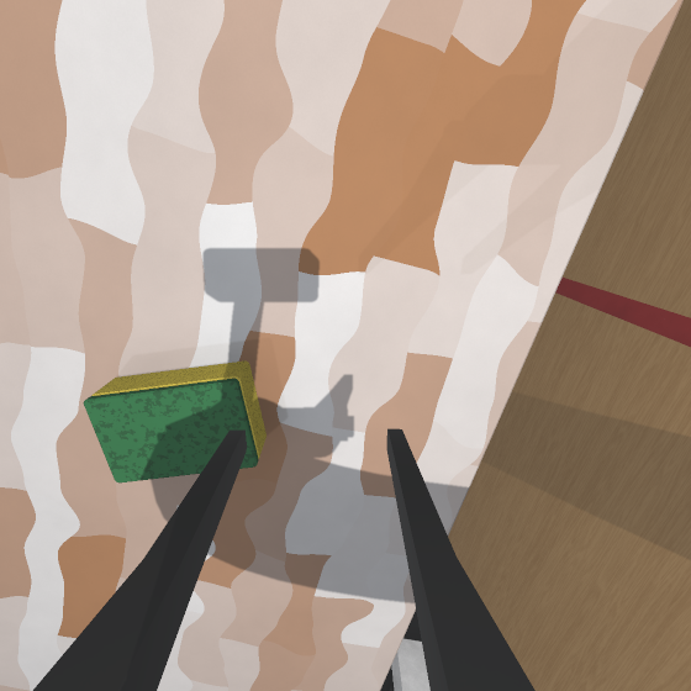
Q: For this image, is the surface at [434, 301] less than 0.46 m away from the camera?
A: yep
Q: For this image, is the surface at [369, 411] less than 0.1 m away from the camera?
A: nope
Q: For this image, is the surface at [616, 621] less than 0.87 m away from the camera?
A: yep
